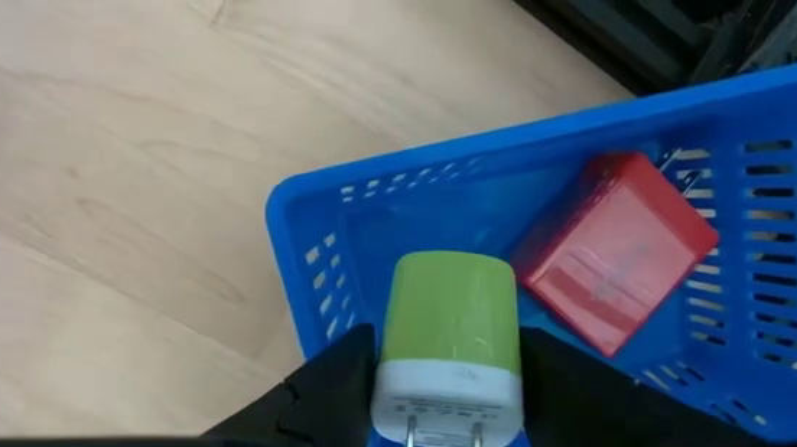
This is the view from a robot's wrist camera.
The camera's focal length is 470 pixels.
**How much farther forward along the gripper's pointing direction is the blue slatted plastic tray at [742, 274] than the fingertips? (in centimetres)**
~4.9 centimeters.

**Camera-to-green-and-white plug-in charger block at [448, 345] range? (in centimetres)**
~8.4 centimeters.

